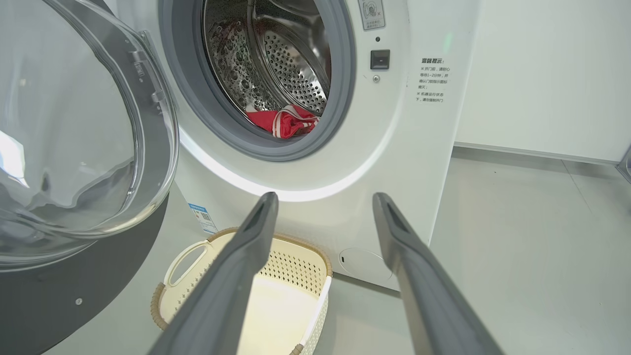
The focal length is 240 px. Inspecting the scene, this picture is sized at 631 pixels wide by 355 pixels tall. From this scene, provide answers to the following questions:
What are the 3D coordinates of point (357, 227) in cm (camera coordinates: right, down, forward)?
(7.6, 5.8, 43.3)

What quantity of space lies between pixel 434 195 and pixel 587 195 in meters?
0.772

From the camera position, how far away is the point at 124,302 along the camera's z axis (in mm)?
561

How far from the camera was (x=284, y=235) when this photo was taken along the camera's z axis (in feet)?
1.661

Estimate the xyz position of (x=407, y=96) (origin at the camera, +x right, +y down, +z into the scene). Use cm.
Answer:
(10.4, -11.1, 27.3)

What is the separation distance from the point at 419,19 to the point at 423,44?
0.022m

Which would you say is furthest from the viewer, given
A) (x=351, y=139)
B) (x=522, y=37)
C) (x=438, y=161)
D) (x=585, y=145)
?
(x=585, y=145)

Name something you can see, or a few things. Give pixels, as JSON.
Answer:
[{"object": "grey rubber ring", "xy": [296, 147]}]

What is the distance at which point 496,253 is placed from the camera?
58.8 cm

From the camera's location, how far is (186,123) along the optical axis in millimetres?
467

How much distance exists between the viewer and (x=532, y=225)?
644mm

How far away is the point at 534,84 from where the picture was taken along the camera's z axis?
671mm

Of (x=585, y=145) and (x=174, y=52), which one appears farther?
(x=585, y=145)

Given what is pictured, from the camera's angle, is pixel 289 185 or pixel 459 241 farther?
pixel 459 241

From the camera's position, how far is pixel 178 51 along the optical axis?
38.5 centimetres

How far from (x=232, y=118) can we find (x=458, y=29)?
1.282ft

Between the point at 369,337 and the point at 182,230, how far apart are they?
0.612 meters

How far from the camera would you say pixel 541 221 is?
2.132 feet
